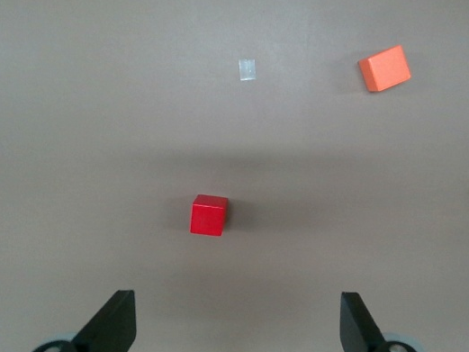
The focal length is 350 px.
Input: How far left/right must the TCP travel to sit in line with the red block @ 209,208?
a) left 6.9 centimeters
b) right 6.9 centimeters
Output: a)
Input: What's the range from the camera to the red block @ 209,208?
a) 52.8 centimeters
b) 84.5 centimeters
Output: a)
